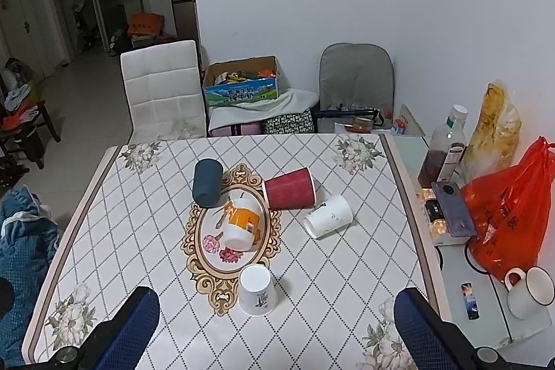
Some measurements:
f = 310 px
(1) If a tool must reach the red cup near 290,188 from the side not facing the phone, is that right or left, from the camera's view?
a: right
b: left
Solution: b: left
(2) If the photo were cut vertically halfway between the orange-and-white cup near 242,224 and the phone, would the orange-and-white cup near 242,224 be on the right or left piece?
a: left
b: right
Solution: a: left
